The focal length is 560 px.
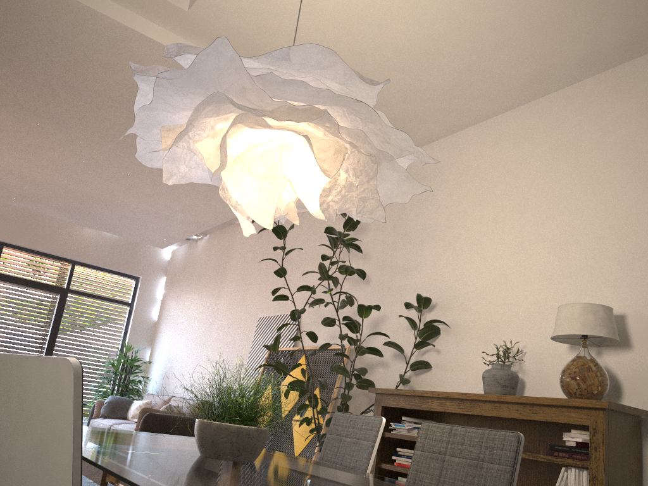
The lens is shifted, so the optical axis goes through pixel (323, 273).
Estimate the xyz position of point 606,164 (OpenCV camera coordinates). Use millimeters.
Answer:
(1934, -746, 3835)

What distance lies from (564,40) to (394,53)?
1161 mm

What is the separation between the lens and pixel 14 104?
545 cm

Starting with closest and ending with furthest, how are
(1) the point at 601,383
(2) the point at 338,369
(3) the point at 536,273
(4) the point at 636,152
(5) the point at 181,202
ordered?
(1) the point at 601,383
(4) the point at 636,152
(3) the point at 536,273
(2) the point at 338,369
(5) the point at 181,202

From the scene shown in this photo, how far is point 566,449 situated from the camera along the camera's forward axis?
10.4 feet

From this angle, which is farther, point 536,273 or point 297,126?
point 536,273

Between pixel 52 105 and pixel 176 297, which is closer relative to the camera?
pixel 52 105

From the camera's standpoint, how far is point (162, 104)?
71.7 inches

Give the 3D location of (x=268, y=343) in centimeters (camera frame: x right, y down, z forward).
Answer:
(-66, 84, 672)

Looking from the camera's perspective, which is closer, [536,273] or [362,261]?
[536,273]

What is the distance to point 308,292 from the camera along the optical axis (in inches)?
252

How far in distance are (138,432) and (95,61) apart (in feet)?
11.1

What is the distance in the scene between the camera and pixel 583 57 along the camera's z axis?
12.9ft

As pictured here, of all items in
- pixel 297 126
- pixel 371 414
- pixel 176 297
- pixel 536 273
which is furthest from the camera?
pixel 176 297

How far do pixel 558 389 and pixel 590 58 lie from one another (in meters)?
2.30

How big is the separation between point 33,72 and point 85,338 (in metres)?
5.71

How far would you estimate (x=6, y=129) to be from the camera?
238 inches

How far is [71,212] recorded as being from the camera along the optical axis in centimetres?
864

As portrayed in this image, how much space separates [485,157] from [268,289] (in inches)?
133

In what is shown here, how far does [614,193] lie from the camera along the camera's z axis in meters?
3.73

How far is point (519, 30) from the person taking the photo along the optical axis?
3.75m

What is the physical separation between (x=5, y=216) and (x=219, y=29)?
6.45 m

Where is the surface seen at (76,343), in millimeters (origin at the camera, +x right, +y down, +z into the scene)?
(-4177, 1182, 9448)
